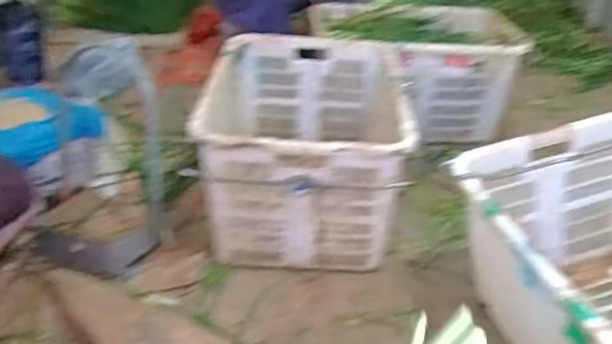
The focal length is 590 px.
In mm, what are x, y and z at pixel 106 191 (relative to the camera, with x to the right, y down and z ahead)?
(-537, 53, 1617)

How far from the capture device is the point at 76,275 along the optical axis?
1232 mm

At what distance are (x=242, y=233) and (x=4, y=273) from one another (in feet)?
1.782

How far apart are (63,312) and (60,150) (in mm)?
445

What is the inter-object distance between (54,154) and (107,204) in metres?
0.195

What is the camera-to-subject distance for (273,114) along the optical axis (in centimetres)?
183.5

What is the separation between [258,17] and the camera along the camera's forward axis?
225.6 centimetres

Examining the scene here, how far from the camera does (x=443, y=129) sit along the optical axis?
1838 mm

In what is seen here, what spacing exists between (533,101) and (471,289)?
3.977 ft

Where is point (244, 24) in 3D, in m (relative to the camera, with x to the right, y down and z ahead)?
(-0.228, -0.550, 2.258)

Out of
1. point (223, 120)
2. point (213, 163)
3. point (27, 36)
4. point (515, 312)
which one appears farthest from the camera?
point (27, 36)

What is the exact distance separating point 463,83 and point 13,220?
4.168 feet

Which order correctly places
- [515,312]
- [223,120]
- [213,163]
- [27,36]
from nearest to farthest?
1. [515,312]
2. [213,163]
3. [223,120]
4. [27,36]

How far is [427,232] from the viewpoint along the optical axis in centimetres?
155.8

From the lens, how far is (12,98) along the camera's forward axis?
4.716ft

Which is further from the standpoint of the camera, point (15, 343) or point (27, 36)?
point (27, 36)

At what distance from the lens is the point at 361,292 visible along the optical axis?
1.321 meters

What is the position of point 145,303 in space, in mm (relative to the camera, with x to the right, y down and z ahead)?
(-326, 269, 1208)

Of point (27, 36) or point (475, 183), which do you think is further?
point (27, 36)

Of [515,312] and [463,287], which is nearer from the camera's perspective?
[515,312]

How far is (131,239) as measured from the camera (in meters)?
1.427

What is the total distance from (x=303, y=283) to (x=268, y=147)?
0.346 metres

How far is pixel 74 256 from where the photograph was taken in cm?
133.3
